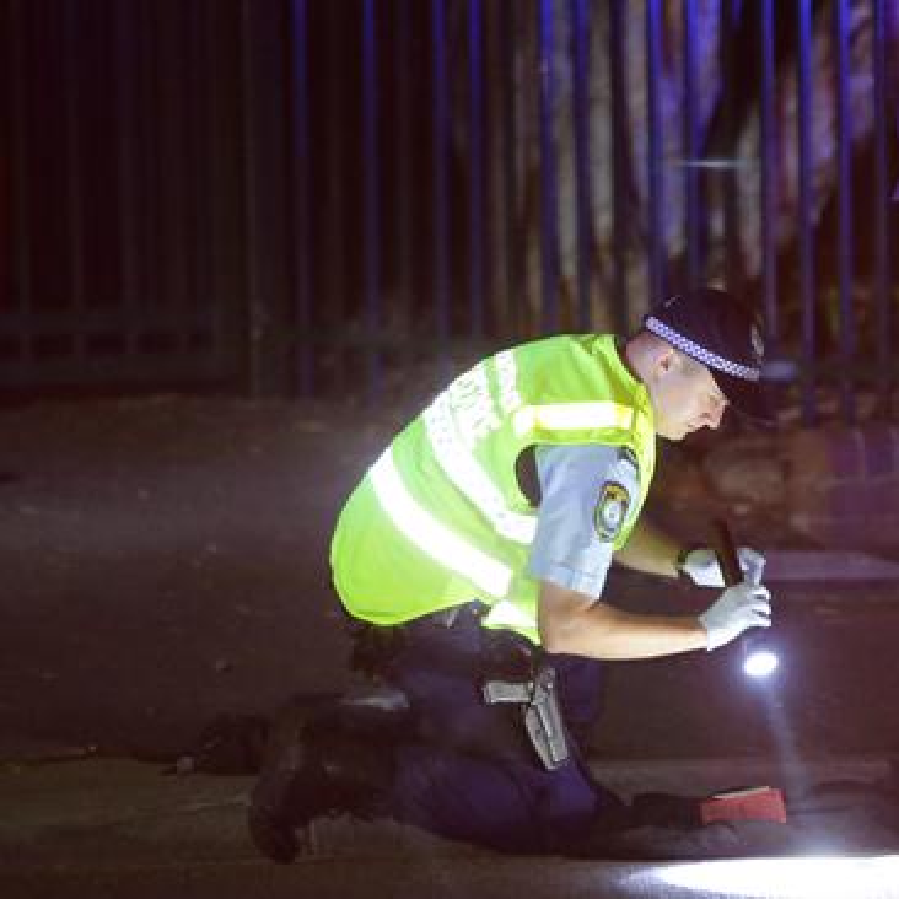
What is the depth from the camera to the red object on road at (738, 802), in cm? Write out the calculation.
Edges: (699, 805), (786, 804)
True span across the view ≈ 17.6 cm
Apparent span = √((786 − 699)² + (805 − 804)²) = 87 px
Focal length ≈ 6390 px
Depth = focal length × true span ÷ apparent span = 6390 × 17.6 ÷ 87 = 1292.7 cm
